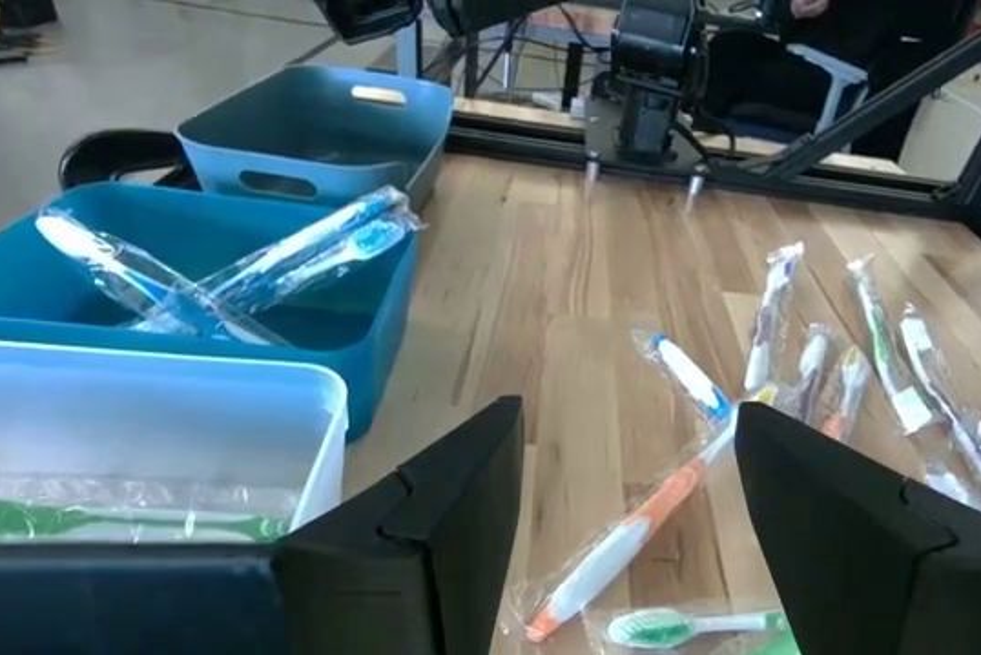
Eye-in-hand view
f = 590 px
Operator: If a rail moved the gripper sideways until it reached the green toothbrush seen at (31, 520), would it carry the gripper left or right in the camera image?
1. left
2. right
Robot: 1
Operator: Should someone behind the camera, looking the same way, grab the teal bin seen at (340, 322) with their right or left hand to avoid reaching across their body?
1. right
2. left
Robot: 2
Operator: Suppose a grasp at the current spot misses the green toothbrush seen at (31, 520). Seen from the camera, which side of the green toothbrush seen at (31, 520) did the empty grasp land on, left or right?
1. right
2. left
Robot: 1
